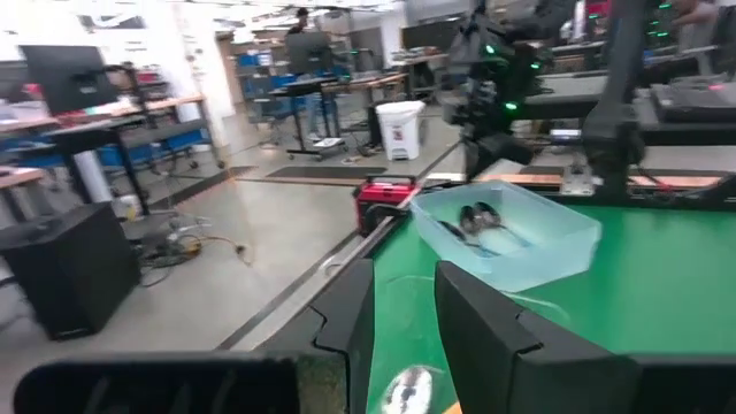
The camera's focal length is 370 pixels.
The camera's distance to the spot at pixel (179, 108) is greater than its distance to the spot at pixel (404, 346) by 4.4 m.
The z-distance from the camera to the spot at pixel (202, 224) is 3.5 m.
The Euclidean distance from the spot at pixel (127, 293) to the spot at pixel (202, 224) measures 1.1 m.
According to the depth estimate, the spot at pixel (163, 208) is 3.6 m from the camera.
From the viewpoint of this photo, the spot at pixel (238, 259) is 2.8 m away.
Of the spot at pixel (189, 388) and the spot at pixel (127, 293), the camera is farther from the spot at pixel (127, 293).
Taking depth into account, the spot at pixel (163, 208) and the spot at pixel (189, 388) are 4.1 m apart.
